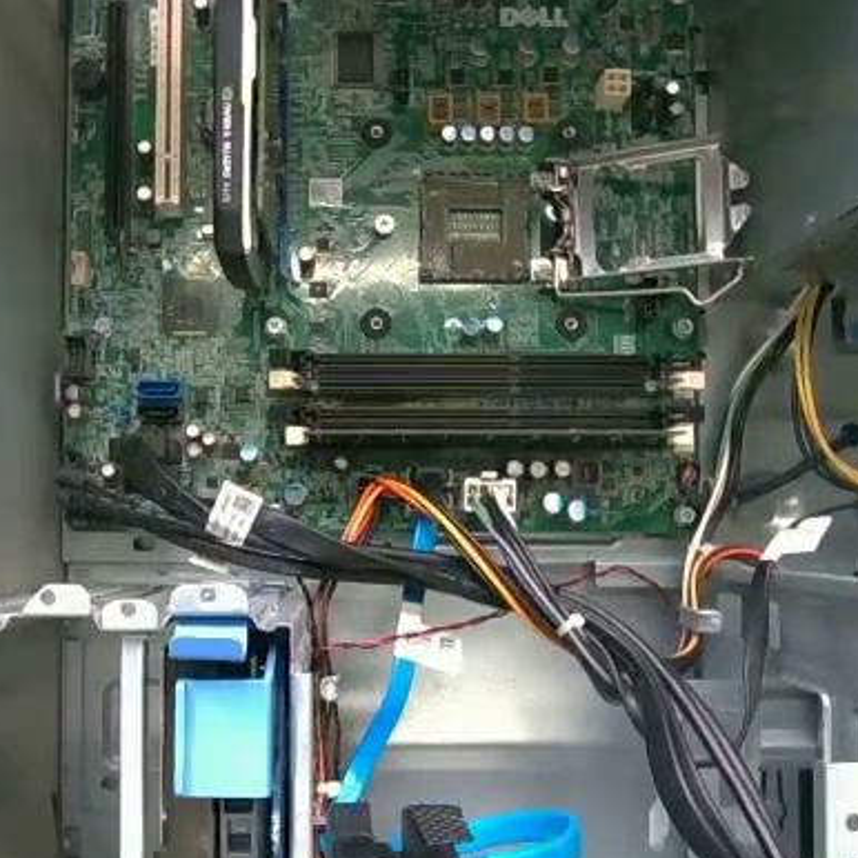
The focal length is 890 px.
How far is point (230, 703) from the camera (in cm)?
19.6
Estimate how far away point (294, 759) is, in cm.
20.8
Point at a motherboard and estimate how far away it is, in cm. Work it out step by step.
Location: (370, 241)
Opposite edges: (69, 235), (711, 251)
Size in pixels = sqrt((711 - 69)^2 + (251 - 235)^2) = 642 px
Actual size: about 24.1 cm
Distance = focal length * actual size / size in pixels = 890 * 24.1 / 642 = 33.4 cm
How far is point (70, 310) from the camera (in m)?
0.339
